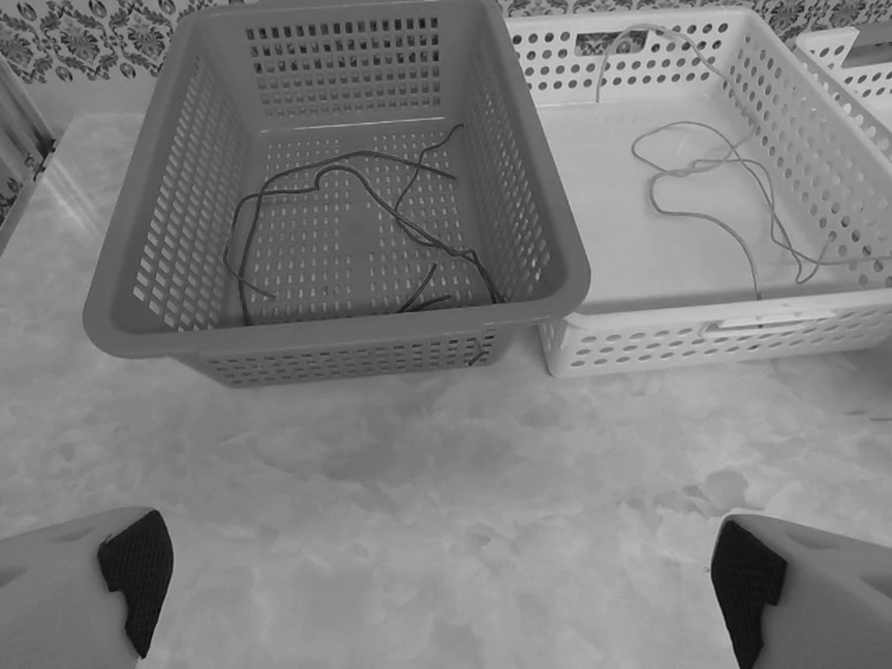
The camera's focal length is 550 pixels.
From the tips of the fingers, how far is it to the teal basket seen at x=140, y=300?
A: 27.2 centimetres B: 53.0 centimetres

A: 27.2 centimetres

